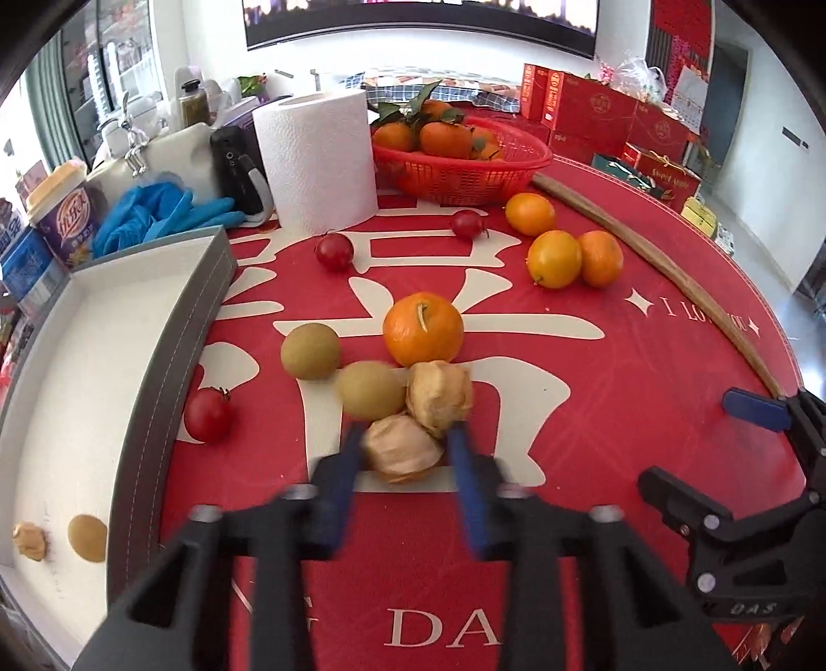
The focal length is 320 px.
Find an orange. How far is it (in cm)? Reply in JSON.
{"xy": [555, 255], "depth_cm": 16.1}
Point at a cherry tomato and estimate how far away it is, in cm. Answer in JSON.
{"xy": [207, 413], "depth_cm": 11.5}
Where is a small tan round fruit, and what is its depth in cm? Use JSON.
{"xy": [311, 350], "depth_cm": 13.2}
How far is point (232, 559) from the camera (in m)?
0.061
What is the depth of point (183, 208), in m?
0.183
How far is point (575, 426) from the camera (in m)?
0.130
